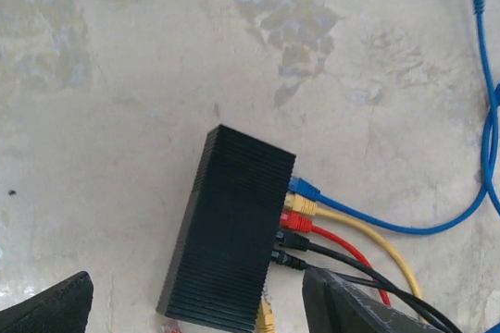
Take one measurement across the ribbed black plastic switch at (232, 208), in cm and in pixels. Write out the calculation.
Real span ≈ 13.7 cm
Edge pixels: (203, 325), (250, 137)
Apparent span = √((250 - 203)² + (325 - 137)²) = 194 px
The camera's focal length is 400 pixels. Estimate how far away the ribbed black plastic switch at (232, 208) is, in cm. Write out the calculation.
Distance = focal length · real span / apparent span = 400 · 13.7 / 194 = 28.2 cm
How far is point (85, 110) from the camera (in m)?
0.280
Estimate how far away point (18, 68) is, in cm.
26.7
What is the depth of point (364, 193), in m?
0.358
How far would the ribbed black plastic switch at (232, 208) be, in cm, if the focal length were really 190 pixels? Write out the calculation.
Distance = focal length · real span / apparent span = 190 · 13.7 / 194 = 13.4 cm
